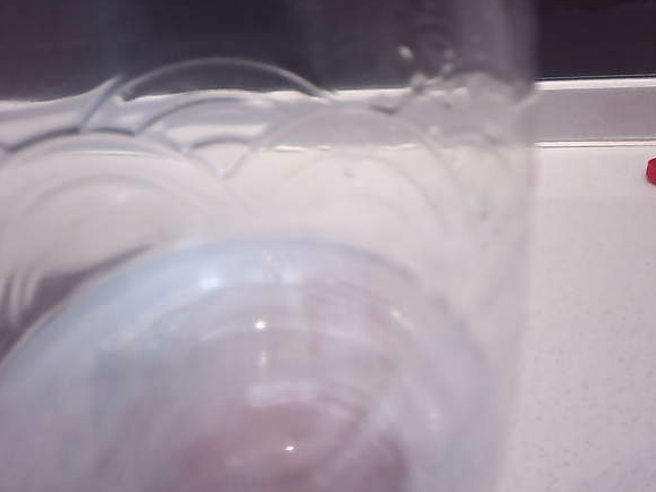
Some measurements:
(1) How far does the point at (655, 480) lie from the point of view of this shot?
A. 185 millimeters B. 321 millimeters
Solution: A
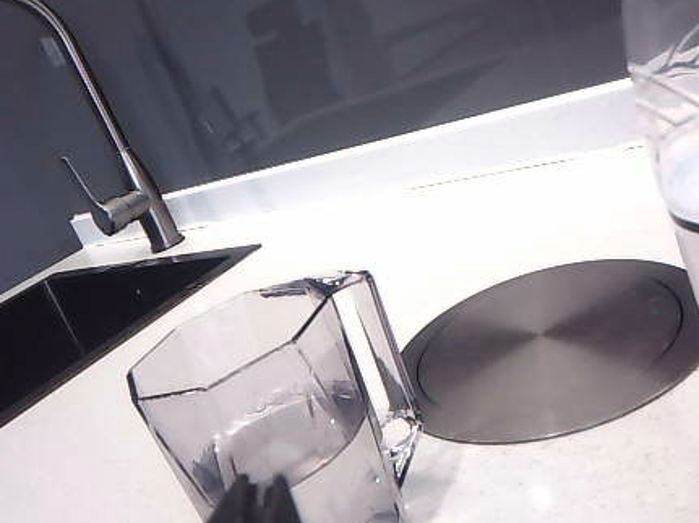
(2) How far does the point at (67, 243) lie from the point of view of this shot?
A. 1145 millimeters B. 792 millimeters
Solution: A
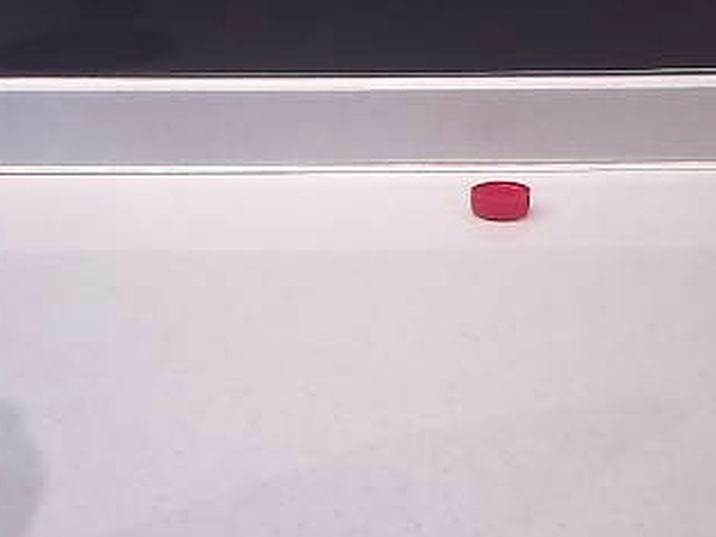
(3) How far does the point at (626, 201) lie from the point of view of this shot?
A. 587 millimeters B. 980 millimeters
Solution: A
